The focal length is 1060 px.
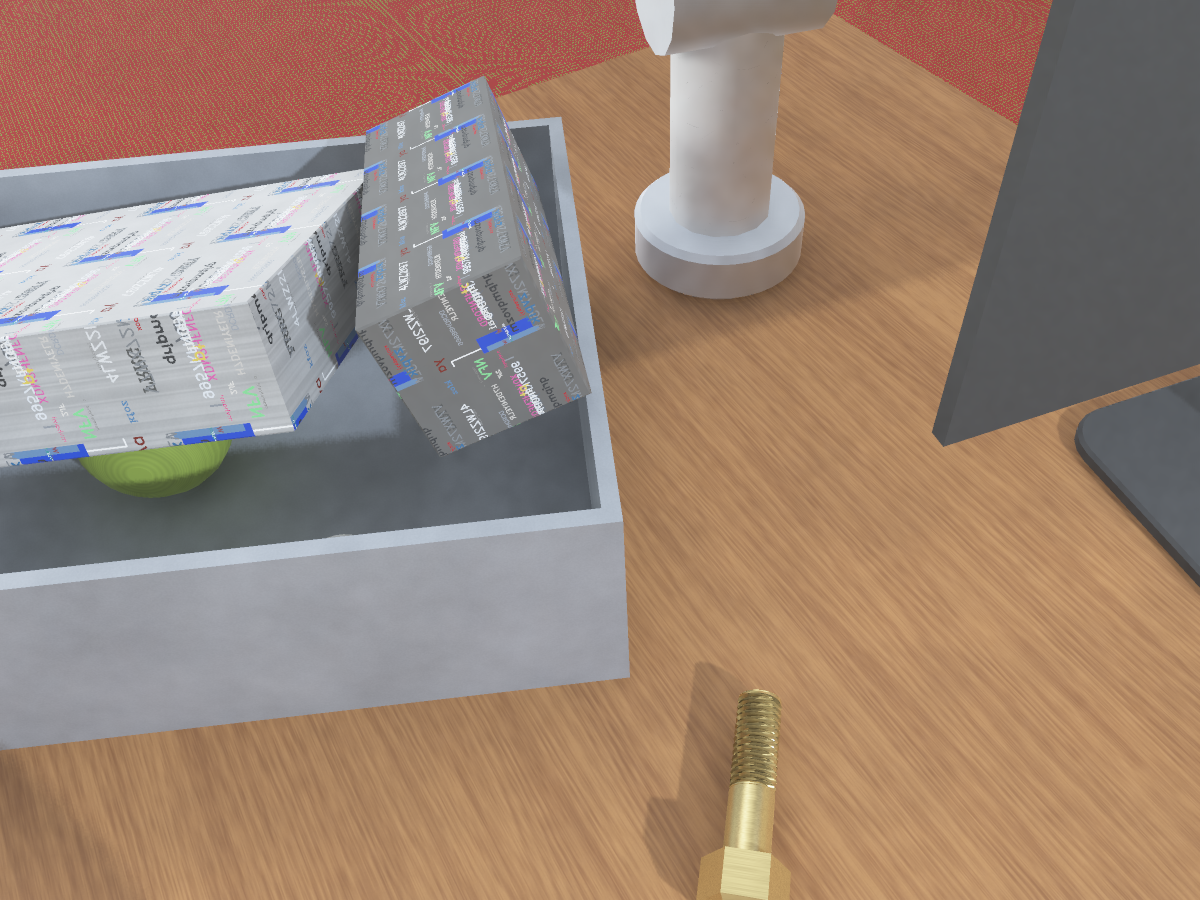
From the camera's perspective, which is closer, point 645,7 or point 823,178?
point 645,7

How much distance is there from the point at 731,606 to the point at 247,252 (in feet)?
0.921

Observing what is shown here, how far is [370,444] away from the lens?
0.606 m

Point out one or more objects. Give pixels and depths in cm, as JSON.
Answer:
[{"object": "box", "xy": [462, 273], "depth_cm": 40.0}]

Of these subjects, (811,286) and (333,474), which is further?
(811,286)

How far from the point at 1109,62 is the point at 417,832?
0.386 metres

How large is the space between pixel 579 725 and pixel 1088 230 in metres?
0.297

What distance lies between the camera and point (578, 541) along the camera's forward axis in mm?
419

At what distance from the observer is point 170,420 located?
427mm

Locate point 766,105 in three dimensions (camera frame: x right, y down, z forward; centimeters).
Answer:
(9.6, -19.9, 60.9)

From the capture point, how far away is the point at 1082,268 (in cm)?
34.9

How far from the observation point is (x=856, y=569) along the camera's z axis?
53.7cm

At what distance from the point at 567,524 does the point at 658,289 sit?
314mm

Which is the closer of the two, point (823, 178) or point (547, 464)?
point (547, 464)

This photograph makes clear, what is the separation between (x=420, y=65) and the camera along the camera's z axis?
2.187 m

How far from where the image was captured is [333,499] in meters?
0.579

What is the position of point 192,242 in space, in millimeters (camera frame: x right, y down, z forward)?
(-189, -96, 490)

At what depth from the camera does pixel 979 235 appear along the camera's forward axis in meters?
0.715
